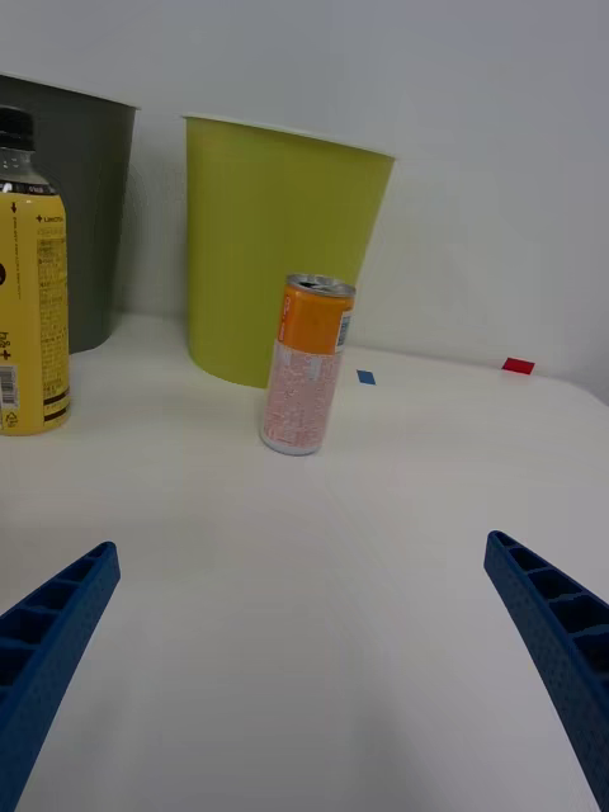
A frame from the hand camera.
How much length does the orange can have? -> around 0.140 metres
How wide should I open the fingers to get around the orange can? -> Approximately 0.051 metres.
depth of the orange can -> That's 0.358 metres.
